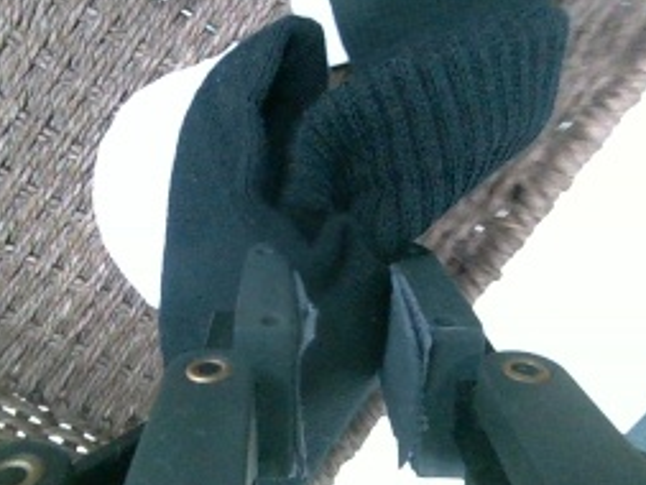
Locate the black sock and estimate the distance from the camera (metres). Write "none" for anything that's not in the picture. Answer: x=343, y=159, 0.12m
